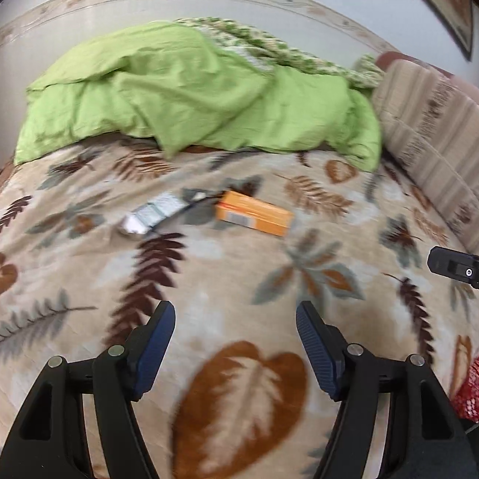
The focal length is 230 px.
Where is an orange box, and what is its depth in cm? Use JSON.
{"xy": [254, 213], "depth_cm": 31.5}
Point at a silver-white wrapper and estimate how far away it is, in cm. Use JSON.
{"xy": [154, 214], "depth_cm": 27.3}
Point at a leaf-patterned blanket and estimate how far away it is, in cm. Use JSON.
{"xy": [237, 280], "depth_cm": 26.5}
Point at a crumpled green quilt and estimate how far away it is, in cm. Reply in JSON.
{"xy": [200, 92], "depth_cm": 39.5}
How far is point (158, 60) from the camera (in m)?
0.330
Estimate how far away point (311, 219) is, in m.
0.364
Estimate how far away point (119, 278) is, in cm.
23.6
